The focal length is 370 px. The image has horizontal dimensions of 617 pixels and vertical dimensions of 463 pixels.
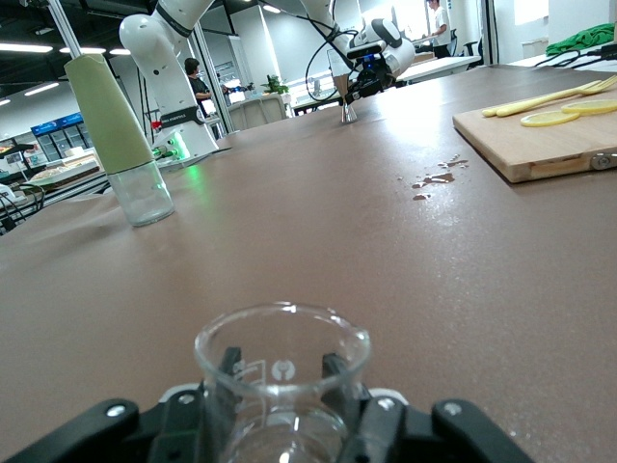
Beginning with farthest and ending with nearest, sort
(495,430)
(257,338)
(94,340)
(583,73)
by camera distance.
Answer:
(583,73), (94,340), (257,338), (495,430)

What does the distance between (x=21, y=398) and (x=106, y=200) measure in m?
0.730

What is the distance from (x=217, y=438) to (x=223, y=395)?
0.015m

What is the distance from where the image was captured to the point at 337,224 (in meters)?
0.351

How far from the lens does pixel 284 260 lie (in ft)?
1.011

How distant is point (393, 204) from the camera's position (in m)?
0.364

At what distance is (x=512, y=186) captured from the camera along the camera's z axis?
12.76 inches

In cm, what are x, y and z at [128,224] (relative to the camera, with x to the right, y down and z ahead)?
(-28.5, -1.4, 58.1)

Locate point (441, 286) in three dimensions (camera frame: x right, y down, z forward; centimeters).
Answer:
(7.6, 3.1, 21.7)

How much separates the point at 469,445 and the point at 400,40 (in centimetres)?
111.5

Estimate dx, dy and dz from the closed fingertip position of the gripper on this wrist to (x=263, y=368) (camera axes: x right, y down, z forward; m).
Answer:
(-0.010, -0.001, -0.004)

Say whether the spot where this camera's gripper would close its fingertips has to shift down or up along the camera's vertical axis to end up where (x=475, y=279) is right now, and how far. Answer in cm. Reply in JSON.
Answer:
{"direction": "up", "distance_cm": 3.3}

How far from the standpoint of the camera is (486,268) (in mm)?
222

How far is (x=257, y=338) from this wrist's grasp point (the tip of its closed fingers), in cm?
2.0

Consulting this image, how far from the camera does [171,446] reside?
3.51 inches

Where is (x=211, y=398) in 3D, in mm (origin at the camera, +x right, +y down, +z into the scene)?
(-32, 53, 118)

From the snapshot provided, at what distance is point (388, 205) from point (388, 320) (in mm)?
179

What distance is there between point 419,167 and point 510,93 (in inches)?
19.58

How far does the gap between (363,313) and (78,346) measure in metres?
0.206

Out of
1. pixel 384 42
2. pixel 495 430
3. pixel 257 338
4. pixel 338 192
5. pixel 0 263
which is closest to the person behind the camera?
pixel 495 430

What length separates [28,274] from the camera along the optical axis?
0.466m

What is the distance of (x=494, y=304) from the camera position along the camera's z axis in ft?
0.628

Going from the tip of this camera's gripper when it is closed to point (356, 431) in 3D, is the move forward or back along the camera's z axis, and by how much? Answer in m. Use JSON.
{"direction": "back", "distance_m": 0.061}

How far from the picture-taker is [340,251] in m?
0.296

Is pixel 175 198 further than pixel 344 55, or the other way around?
pixel 344 55

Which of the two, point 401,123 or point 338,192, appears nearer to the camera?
point 338,192

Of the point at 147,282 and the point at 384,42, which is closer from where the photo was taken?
the point at 147,282
